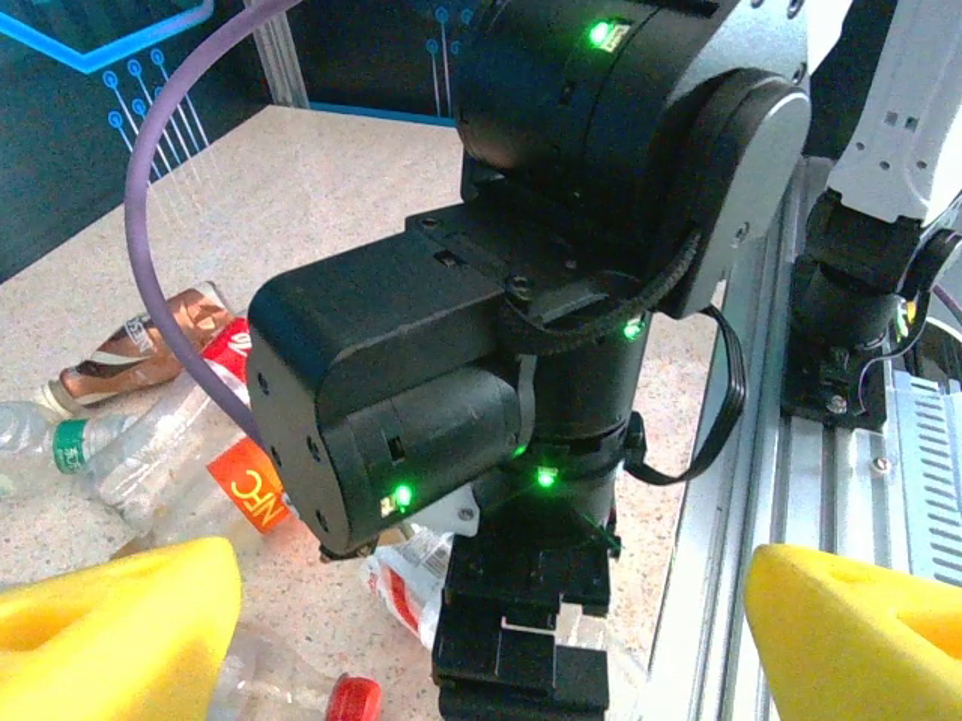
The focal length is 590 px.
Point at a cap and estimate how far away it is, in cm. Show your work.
Pixel: (355, 697)
Edges: (331, 698), (381, 698)
Size in pixels = 381 - 331 = 50 px
Physical size: about 2.4 cm
Distance from the camera = focal length * physical size / size in pixels = 590 * 2.4 / 50 = 28.3 cm
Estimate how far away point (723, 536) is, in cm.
37.0
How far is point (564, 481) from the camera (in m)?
0.200
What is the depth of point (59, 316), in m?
0.568
